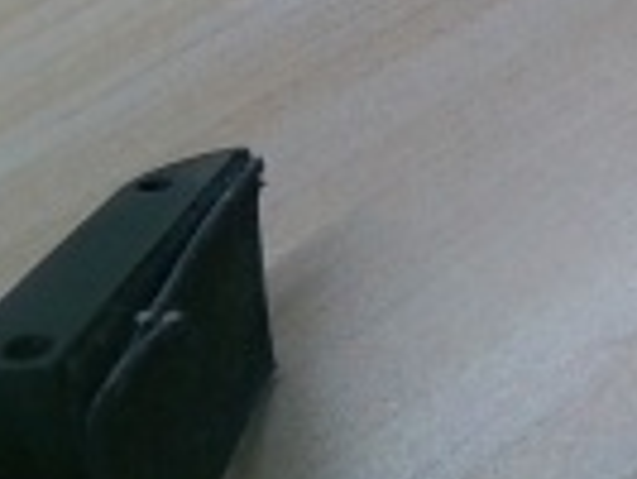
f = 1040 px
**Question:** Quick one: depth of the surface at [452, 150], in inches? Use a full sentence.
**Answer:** Relative to the camera, the surface at [452, 150] sits at a depth of 4.6 inches.

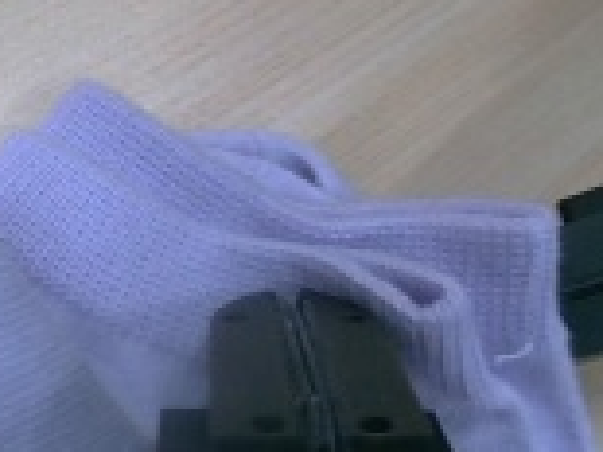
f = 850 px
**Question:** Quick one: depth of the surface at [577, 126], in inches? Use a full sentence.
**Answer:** Relative to the camera, the surface at [577, 126] sits at a depth of 6.3 inches.

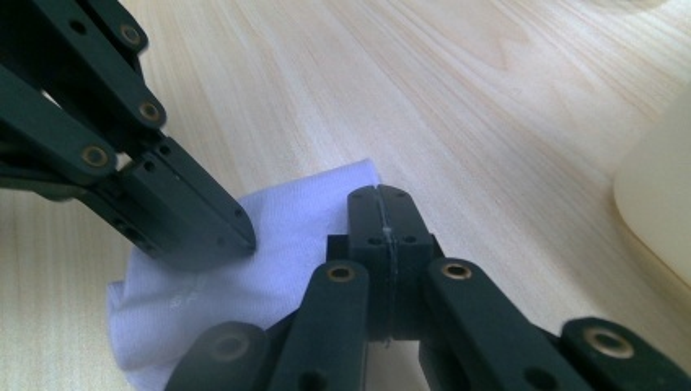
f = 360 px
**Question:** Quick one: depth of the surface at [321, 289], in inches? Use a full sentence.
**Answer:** Relative to the camera, the surface at [321, 289] sits at a depth of 2.5 inches.

